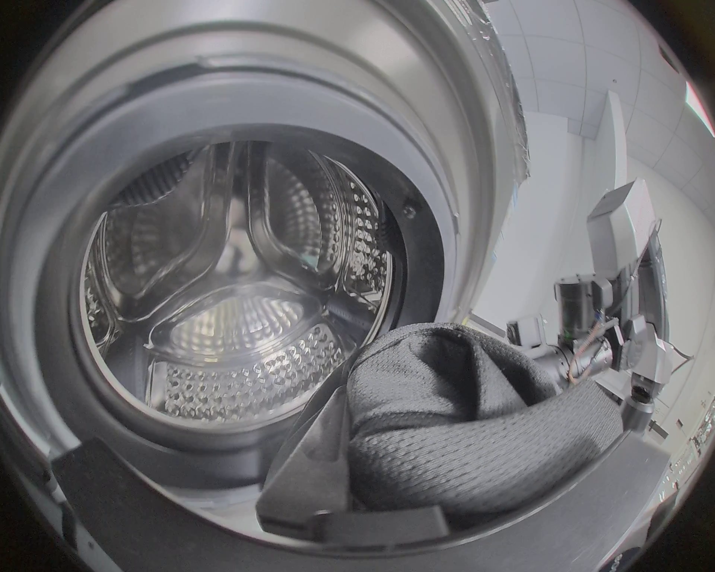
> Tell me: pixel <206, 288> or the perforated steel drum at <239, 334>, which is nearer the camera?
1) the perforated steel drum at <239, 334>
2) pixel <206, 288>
2)
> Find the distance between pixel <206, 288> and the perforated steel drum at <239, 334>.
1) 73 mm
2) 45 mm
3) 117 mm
3)
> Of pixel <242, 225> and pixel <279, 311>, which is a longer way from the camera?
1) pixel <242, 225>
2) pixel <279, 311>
2)
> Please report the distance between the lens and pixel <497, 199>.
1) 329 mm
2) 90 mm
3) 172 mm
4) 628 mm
3)
